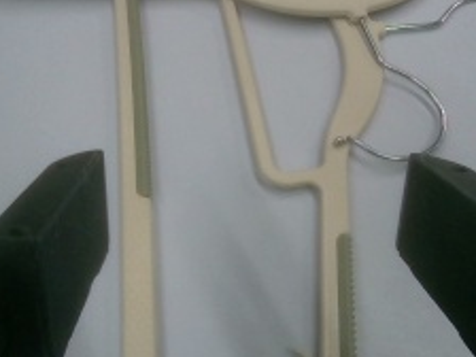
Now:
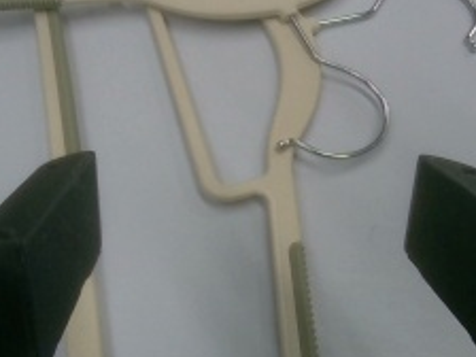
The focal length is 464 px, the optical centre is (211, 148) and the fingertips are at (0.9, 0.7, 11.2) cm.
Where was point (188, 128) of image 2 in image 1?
[251, 114]
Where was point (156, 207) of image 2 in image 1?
[214, 185]
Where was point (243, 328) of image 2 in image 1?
[286, 306]
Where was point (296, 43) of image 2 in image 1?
[362, 45]
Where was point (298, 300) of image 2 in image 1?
[341, 288]
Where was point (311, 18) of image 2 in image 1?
[379, 22]
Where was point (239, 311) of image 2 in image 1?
[284, 290]
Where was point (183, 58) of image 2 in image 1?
[251, 47]
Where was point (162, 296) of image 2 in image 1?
[214, 269]
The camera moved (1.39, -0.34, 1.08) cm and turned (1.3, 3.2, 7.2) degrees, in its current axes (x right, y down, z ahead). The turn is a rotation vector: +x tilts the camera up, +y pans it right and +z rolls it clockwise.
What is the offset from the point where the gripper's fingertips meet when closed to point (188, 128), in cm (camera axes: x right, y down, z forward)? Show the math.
Same point in image 1: (251, 114)
Lens distortion: small
Without the rotation = (251, 114) rotated by (-1.3, -3.2, -7.2) degrees = (221, 122)
Disparity in x = 221 − 188 = 33 px
Pixels from centre = 221 − 211 = 10 px
Depth = (focal length × move right − pixels from centre × move ahead) / disparity = (464 × 1.39 − 10 × 1.08) / 33 = (644.96 − 10.8) / 33 = 634.16 / 33 = 19.2 cm
Right of the camera = (x − centre x) × depth / focal length = (188 − 211) × 19.2 / 464 = -1.0 cm
Down from the camera = (y − centre y) × depth / focal length = (128 − 148) × 19.2 / 464 = -0.8 cm
From the fingertips = (right, down, depth) − fingertips = (-1.0, -0.8, 19.2) − (0.9, 0.7, 11.2) = (-1.9, -1.5, 8.0) cm
Is that point where the fingertips would close? no
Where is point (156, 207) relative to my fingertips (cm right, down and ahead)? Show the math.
Same point in image 1: (214, 185)
Lens distortion: small
Without the rotation = (214, 185) rotated by (-1.3, -3.2, -7.2) degrees = (193, 197)
Disparity in x = 193 − 156 = 37 px
Pixels from centre = 193 − 211 = -18 px
Depth = (focal length × move right − pixels from centre × move ahead) / disparity = (464 × 1.39 − (-18) × 1.08) / 37 = (644.96 − (-19.44)) / 37 = 664.4 / 37 = 18.0 cm
Right of the camera = (x − centre x) × depth / focal length = (156 − 211) × 18.0 / 464 = -2.1 cm
Down from the camera = (y − centre y) × depth / focal length = (207 − 148) × 18.0 / 464 = 2.3 cm
From the fingertips = (right, down, depth) − fingertips = (-2.1, 2.3, 18.0) − (0.9, 0.7, 11.2) = (-3.0, 1.6, 6.8) cm
Is that point where the fingertips would close? no
